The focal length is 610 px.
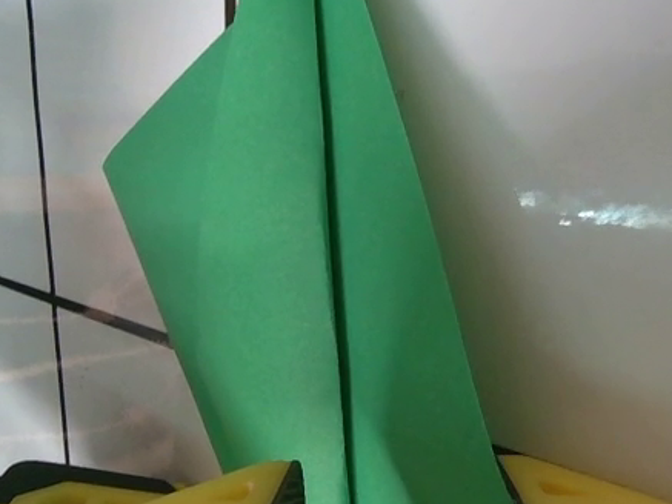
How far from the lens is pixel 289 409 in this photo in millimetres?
118

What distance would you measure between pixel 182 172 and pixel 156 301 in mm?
36

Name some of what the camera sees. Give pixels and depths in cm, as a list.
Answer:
- creased paper (306, 229): 10.5 cm

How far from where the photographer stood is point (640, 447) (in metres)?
0.08

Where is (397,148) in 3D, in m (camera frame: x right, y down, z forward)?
(0.009, -0.016, 0.092)

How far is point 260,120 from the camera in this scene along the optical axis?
0.11m

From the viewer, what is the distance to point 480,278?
0.09 metres

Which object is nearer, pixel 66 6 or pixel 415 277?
pixel 415 277

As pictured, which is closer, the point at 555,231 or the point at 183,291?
the point at 555,231

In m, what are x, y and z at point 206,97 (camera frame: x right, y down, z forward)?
(-0.026, -0.032, 0.128)

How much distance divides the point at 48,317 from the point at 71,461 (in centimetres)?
5.1

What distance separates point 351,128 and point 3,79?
0.552ft

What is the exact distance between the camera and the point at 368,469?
104mm

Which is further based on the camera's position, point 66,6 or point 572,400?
point 66,6

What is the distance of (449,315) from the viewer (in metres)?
0.09

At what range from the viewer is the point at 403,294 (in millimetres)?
94

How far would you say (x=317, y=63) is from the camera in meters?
0.10

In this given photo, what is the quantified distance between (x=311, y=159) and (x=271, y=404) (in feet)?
0.17
